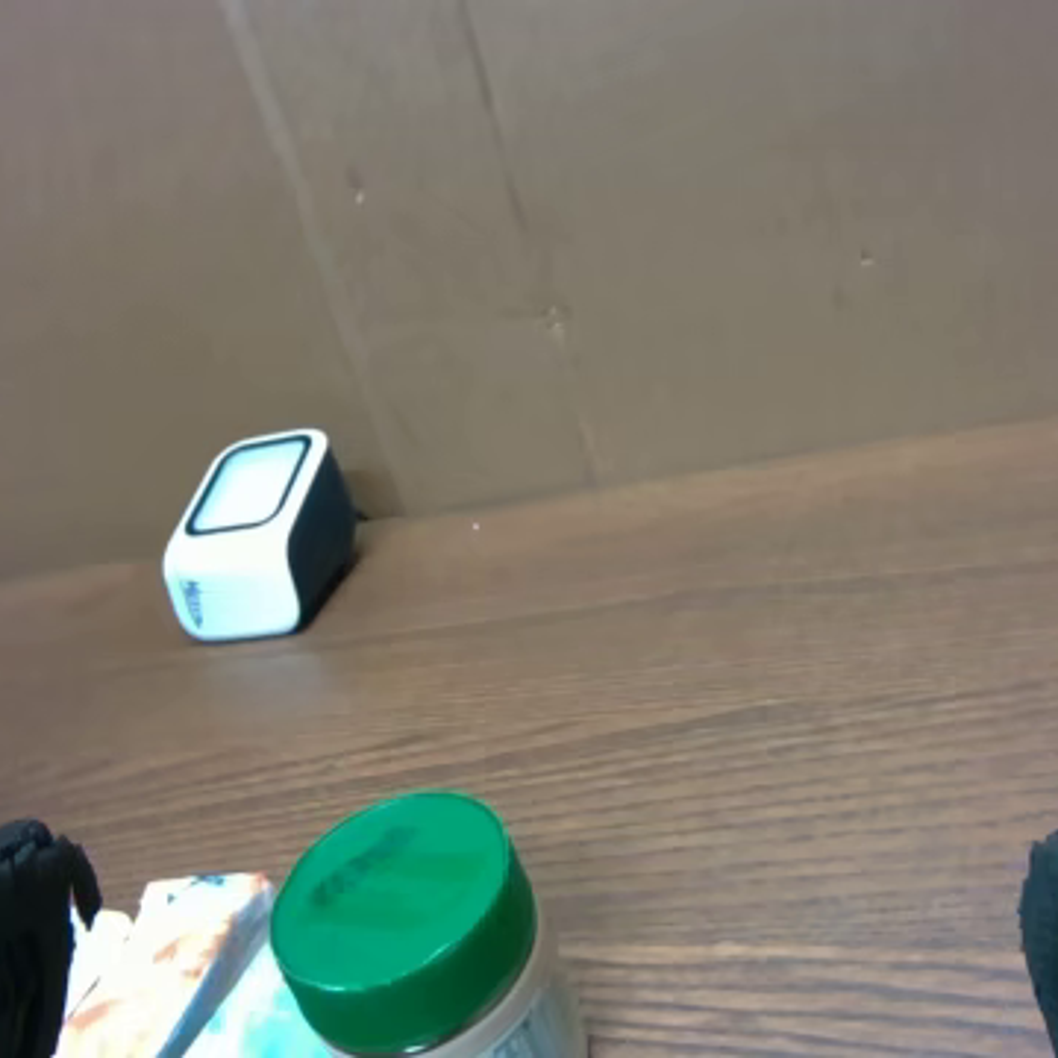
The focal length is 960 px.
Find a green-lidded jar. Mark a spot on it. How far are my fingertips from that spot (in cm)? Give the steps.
Where the fingertips would meet: at (568, 875), depth ≈ 9.5 cm
Green-lidded jar: at (412, 941), depth ≈ 22.8 cm
Forward = object depth − fingertip depth = 22.8 − 9.5 = 13.3 cm
Right of the fingertips ≈ -3.8 cm
Down from the fingertips ≈ 6.5 cm
Total distance = √(forward² + right² + down²) = √(13.3² + (-3.8)² + 6.5²) = 15.3 cm
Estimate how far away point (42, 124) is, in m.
0.632
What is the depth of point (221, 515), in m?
0.595
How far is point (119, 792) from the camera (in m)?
0.476
